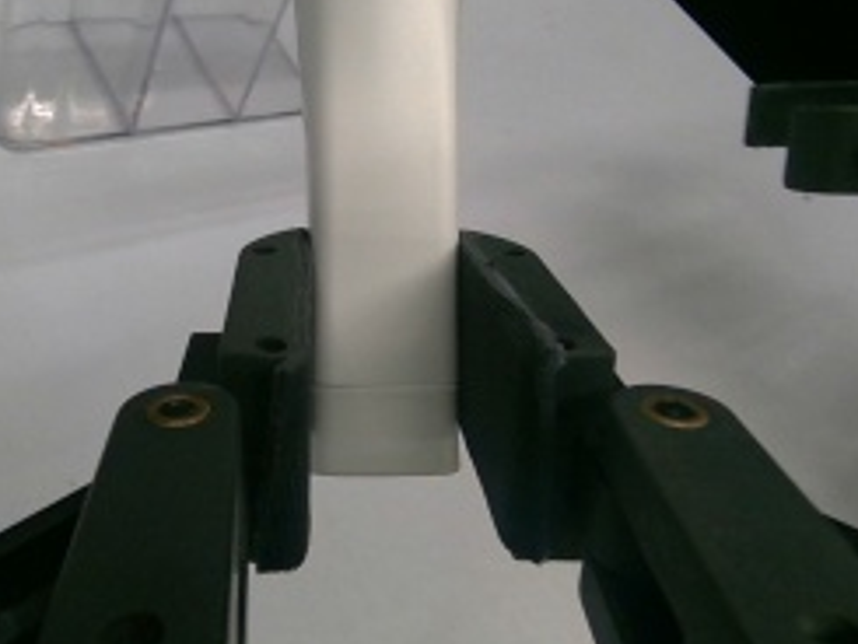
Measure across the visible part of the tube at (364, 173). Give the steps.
Physical span ~ 2.0 cm
Opposite edges: (309, 173), (457, 173)
Apparent span = 457 - 309 = 148 px
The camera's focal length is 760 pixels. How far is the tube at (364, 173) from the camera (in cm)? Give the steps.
Depth = focal length * physical span / apparent span = 760 * 2.0 / 148 = 10.3 cm
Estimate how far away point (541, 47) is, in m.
0.412
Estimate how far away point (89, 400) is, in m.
0.201
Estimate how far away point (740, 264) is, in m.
0.370
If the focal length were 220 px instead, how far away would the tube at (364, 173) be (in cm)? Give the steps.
Depth = focal length * physical span / apparent span = 220 * 2.0 / 148 = 3.0 cm
